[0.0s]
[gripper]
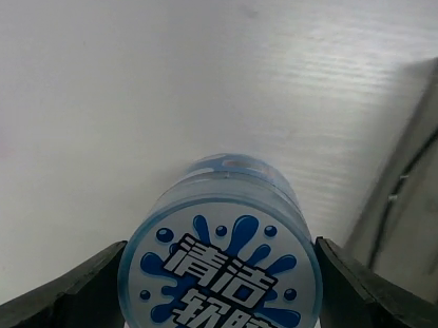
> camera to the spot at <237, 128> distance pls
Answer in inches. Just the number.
9.4
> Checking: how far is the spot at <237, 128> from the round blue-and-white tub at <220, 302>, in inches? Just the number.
5.2
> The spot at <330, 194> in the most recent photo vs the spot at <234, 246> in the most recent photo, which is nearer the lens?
spot at <234, 246> in the most recent photo
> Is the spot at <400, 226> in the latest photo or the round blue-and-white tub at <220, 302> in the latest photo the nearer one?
round blue-and-white tub at <220, 302> in the latest photo
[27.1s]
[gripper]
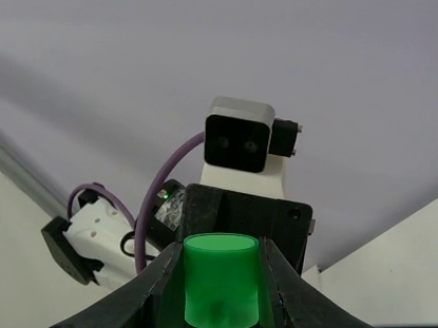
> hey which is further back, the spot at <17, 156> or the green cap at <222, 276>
spot at <17, 156>
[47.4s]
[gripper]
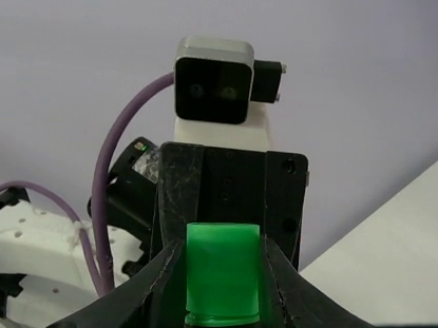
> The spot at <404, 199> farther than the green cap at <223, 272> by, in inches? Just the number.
21.6
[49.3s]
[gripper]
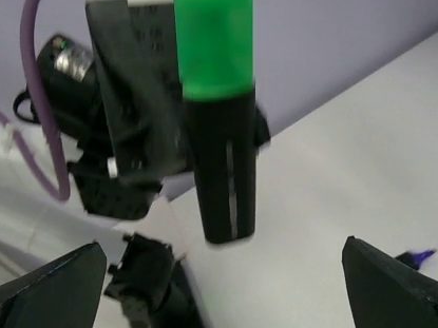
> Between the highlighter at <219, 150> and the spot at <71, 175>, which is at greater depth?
spot at <71, 175>
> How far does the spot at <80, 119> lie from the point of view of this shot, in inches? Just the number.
12.5
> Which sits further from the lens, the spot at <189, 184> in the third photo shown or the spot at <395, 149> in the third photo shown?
spot at <395, 149> in the third photo shown
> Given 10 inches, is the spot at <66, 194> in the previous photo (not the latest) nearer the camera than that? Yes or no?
No.
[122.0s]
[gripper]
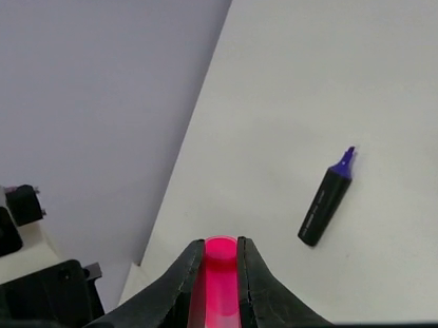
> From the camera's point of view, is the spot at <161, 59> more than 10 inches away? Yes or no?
Yes.
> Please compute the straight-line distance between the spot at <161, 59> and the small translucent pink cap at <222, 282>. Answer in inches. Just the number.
24.2
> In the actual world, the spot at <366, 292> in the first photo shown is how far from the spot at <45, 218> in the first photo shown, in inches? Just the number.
8.4
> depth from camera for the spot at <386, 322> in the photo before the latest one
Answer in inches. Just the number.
4.0
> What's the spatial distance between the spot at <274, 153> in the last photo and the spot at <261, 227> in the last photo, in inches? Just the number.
3.5
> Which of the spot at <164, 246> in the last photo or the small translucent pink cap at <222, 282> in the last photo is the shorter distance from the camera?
small translucent pink cap at <222, 282> in the last photo
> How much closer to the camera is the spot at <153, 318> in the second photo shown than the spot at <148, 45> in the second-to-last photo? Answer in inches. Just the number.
6.3
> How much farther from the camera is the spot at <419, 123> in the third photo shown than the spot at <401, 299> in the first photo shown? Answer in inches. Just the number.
25.0
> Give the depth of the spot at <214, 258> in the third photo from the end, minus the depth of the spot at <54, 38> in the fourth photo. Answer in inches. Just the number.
-6.7
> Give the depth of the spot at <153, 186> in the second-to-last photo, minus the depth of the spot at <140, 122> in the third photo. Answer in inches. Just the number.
-12.6
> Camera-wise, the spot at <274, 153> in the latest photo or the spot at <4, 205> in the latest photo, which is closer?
spot at <4, 205> in the latest photo
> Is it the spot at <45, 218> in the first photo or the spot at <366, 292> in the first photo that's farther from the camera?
spot at <45, 218> in the first photo
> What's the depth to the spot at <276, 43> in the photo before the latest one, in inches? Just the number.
29.1
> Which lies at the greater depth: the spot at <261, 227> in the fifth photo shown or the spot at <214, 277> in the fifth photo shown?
spot at <261, 227> in the fifth photo shown
